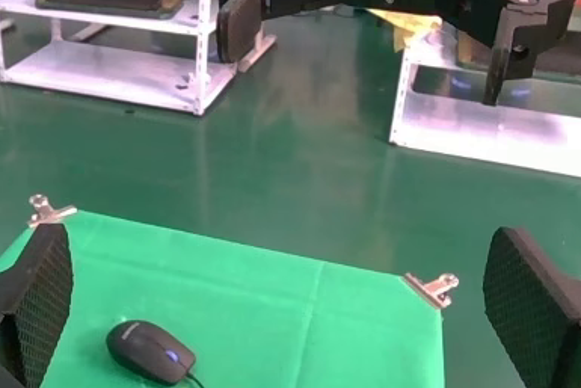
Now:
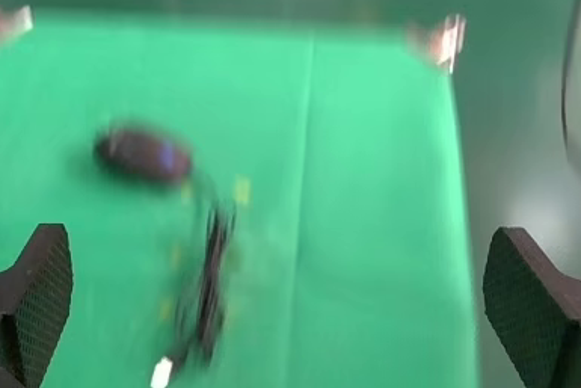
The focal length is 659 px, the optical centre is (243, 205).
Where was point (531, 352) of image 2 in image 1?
on the gripper
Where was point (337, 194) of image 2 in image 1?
out of view
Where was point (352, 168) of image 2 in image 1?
out of view
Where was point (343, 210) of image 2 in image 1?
out of view
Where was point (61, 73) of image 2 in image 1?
[91, 261]
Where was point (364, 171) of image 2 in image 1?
out of view
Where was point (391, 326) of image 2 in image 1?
out of view
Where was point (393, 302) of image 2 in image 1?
out of view
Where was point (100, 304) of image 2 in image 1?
out of view
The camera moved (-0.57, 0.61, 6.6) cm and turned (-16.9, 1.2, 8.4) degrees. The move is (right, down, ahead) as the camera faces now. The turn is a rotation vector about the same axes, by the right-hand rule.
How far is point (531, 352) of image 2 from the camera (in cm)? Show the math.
Same point in image 1: it moves with the camera, so can't triangulate
Depth ≈ 13.4 cm
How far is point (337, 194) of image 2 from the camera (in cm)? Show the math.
Same point in image 1: out of view, so can't triangulate
Depth ≈ 62.0 cm
